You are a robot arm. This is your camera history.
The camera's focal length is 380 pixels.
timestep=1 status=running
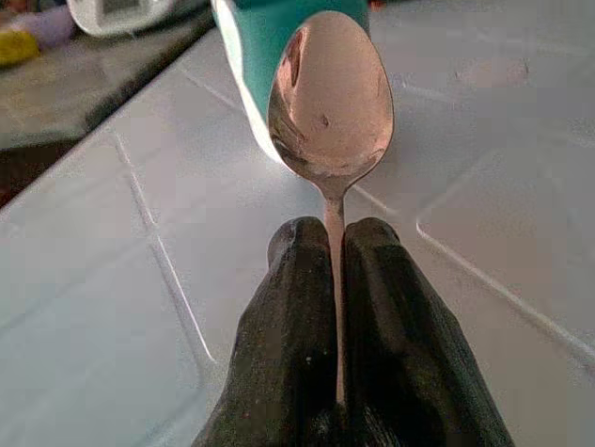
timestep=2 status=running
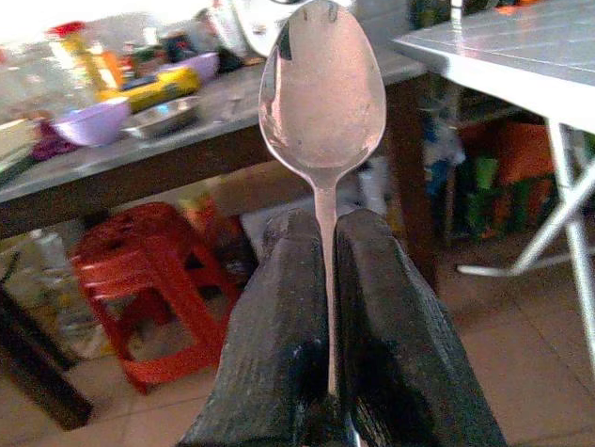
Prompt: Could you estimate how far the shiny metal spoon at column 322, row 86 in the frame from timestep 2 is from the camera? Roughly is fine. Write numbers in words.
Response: Twelve centimetres.

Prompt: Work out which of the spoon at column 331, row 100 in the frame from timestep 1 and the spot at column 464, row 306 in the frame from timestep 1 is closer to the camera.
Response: The spoon at column 331, row 100 in the frame from timestep 1.

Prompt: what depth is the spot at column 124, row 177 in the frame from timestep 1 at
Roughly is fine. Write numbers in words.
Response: Twenty-nine centimetres.

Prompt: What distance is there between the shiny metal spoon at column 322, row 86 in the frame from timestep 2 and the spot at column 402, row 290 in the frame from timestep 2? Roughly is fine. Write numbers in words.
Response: Eight centimetres.

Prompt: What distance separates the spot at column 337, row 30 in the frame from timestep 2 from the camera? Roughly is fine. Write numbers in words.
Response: Twelve centimetres.

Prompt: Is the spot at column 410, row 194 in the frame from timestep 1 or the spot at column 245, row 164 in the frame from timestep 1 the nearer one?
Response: The spot at column 410, row 194 in the frame from timestep 1.

